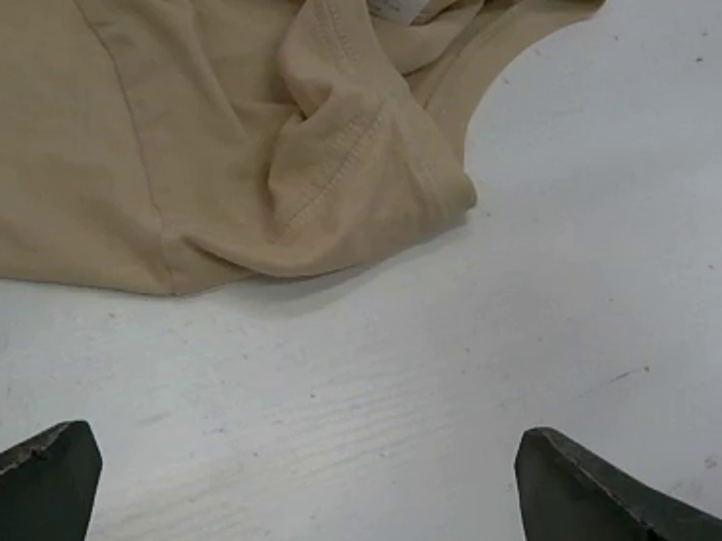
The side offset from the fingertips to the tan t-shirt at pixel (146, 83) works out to 7.7 cm left.
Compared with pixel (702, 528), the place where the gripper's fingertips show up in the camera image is higher.
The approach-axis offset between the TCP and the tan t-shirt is 22.1 cm.
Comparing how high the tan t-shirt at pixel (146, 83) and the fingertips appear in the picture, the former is higher.
